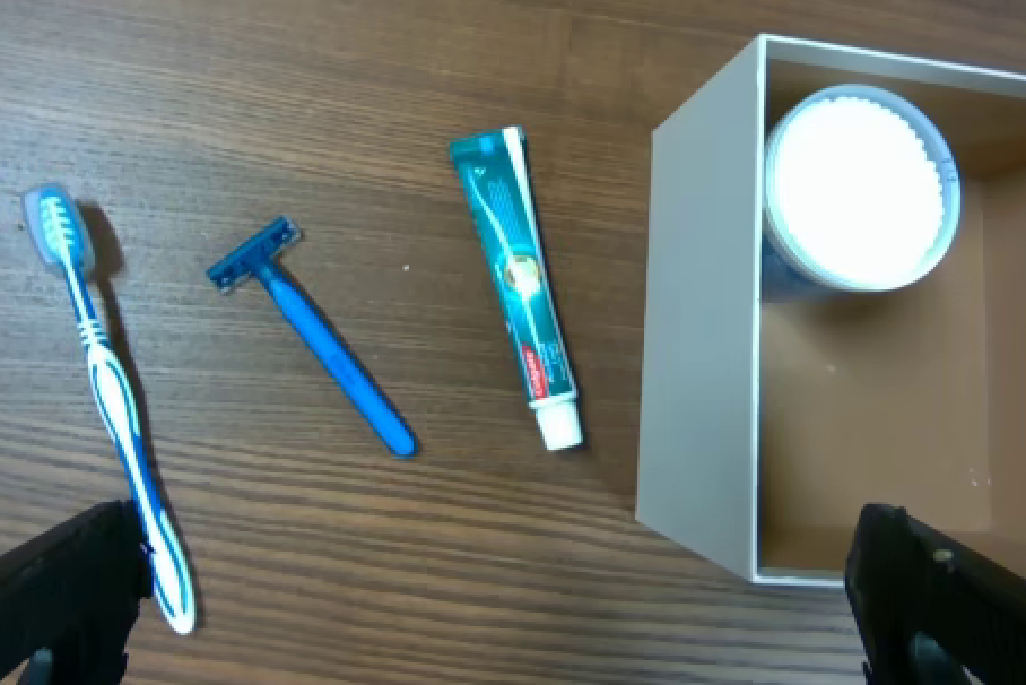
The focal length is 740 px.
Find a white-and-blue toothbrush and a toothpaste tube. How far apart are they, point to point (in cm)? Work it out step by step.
White-and-blue toothbrush: at (55, 222), depth ≈ 28.4 cm
Toothpaste tube: at (487, 154), depth ≈ 33.1 cm
Gap across the image ≈ 17.1 cm
Depth gap = 33.1 - 28.4 = 4.7 cm
Distance = √(gap across the image² + depth gap²) = √(17.1² + 4.7²) = 17.7 cm
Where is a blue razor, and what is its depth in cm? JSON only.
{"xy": [251, 263], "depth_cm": 30.4}
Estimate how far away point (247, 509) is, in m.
0.303
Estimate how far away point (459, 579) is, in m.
0.312
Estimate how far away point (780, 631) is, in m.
0.331
